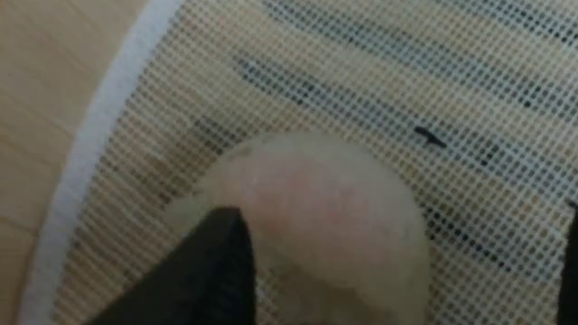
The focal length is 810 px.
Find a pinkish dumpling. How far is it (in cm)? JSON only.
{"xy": [325, 203], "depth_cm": 13.1}
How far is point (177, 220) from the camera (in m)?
0.135
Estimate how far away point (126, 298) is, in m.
0.088
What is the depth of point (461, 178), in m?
0.136
